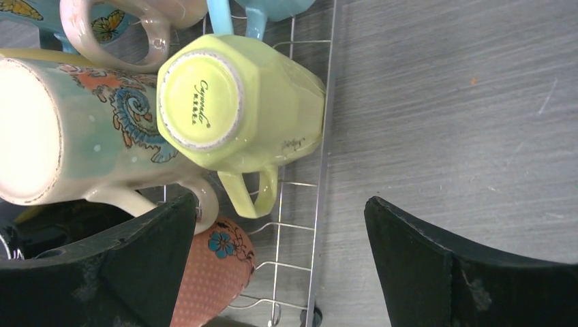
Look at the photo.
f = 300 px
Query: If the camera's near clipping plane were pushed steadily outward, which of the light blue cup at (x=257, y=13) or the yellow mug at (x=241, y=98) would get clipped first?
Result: the yellow mug
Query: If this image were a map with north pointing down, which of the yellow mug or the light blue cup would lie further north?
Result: the yellow mug
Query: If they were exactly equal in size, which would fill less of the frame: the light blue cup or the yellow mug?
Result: the light blue cup
